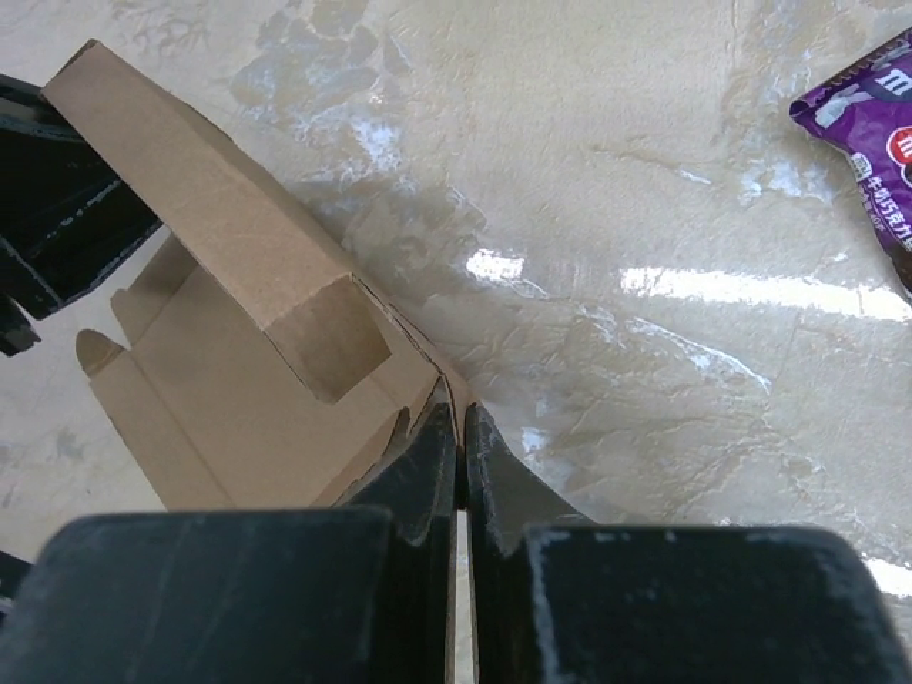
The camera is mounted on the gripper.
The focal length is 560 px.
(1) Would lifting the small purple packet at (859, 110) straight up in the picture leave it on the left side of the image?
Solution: No
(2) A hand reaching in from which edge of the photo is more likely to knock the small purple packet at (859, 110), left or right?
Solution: Right
